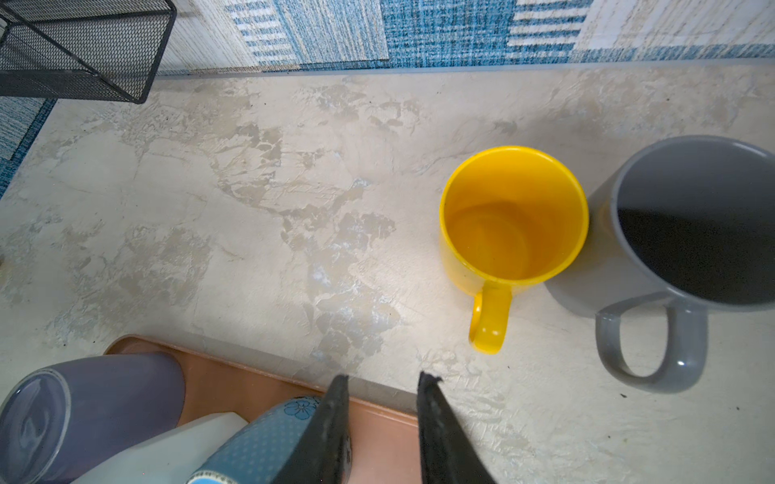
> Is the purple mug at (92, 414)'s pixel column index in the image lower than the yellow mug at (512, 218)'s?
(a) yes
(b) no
(a)
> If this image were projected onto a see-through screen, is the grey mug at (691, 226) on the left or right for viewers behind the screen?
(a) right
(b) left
(b)
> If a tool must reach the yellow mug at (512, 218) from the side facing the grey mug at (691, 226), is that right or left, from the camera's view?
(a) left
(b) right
(b)
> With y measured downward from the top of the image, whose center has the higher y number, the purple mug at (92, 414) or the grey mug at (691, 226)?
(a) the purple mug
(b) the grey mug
(a)
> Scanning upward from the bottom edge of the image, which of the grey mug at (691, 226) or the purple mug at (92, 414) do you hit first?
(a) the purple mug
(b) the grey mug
(a)
